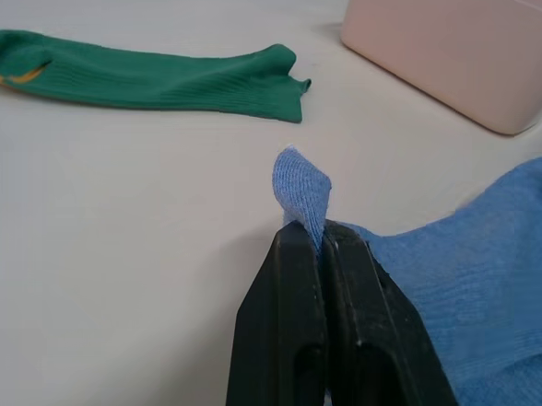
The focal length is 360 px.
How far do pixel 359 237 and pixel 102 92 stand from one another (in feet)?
0.658

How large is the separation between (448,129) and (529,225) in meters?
0.166

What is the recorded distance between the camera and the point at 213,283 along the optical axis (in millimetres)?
144

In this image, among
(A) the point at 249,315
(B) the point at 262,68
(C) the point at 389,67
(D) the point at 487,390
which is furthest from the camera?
(C) the point at 389,67

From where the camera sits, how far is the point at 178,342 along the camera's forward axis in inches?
4.90

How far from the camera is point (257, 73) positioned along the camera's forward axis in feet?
0.884

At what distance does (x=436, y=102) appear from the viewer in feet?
1.139

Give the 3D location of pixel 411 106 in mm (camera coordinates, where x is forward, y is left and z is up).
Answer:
(330, -129, 89)

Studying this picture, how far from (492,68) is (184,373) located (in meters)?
0.321

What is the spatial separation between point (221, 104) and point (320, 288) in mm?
200

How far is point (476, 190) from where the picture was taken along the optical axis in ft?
0.775

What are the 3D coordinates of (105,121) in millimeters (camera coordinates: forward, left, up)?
(207, 95, 46)

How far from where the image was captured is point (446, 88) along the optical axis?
327 mm

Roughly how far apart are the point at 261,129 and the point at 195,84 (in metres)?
0.052

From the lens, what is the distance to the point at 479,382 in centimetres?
10.6

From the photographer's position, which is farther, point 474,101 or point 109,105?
point 474,101

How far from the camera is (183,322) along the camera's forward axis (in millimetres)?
130

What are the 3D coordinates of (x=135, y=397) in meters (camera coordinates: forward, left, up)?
(0.110, 0.041, -0.058)

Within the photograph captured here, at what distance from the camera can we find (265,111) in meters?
0.248

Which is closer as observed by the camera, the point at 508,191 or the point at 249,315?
the point at 249,315

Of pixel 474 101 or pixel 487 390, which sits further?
pixel 474 101

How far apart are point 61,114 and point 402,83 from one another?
309mm

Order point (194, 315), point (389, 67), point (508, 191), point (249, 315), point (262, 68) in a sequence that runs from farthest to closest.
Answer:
point (389, 67), point (262, 68), point (508, 191), point (194, 315), point (249, 315)
